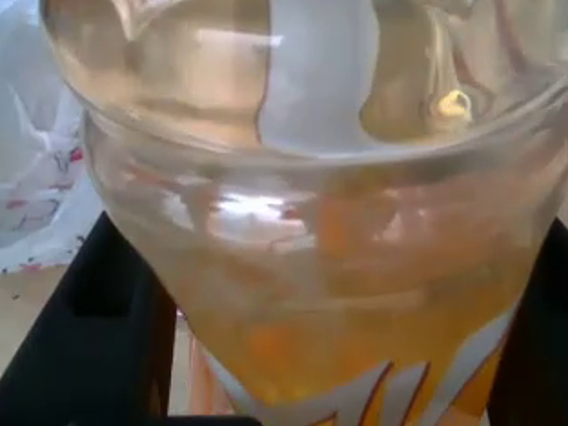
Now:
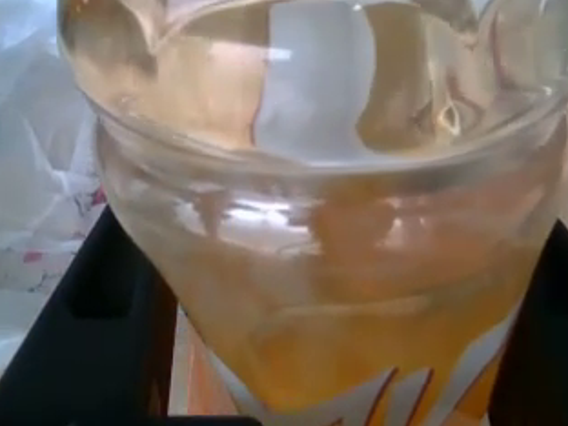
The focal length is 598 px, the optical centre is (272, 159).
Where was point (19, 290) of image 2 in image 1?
[2, 229]
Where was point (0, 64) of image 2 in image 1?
out of view
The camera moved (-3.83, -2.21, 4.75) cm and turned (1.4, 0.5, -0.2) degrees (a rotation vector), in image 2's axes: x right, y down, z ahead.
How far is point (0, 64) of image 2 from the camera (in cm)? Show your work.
Match in image 1: out of view, so can't triangulate
Depth by eye ~ 43.1 cm
